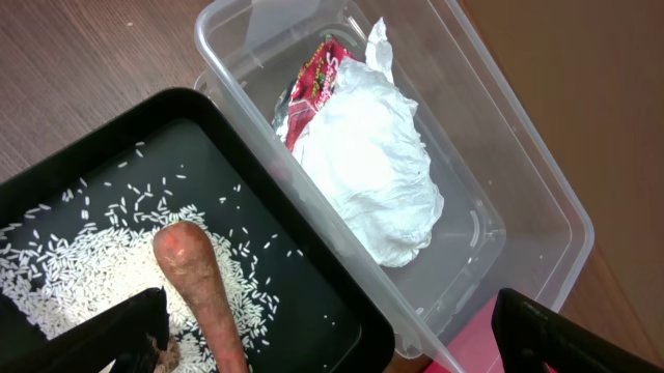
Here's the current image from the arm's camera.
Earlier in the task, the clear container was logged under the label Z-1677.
Estimate the distance that separates the point at column 202, row 290 and the red wrapper at column 315, row 77. Answer in metres.
about 0.196 meters
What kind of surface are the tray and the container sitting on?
They are on a brown surface that looks like wood.
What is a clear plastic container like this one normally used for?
It is normally used for storing and organizing things such as food or household items.
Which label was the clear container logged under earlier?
Z-1677
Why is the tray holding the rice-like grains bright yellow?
The tray with the grains is actually black, not yellow.
